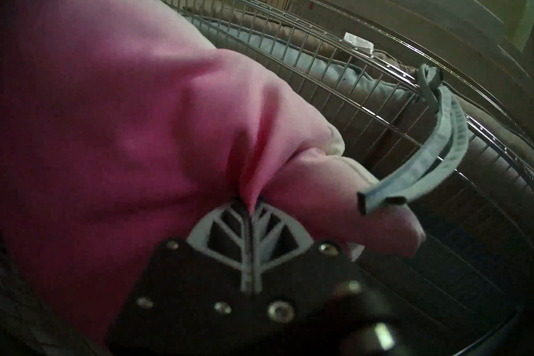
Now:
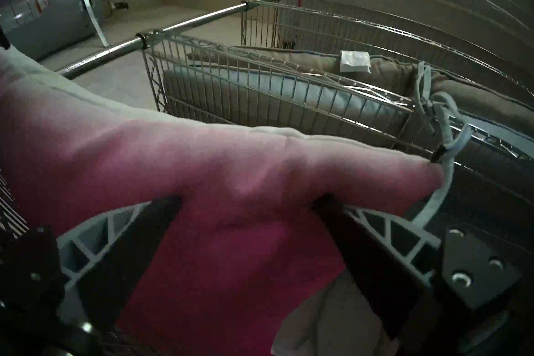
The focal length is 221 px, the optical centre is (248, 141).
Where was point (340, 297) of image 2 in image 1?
hidden
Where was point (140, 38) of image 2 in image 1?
out of view
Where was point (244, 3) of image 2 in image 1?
out of view
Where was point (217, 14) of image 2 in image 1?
out of view
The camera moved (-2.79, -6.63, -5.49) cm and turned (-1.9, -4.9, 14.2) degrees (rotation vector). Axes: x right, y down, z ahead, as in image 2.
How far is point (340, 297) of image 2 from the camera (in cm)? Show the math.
Same point in image 1: hidden, so can't triangulate
Depth by eye ≈ 57.0 cm
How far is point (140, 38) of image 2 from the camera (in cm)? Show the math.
Same point in image 1: out of view, so can't triangulate
Depth by eye ≈ 41.0 cm
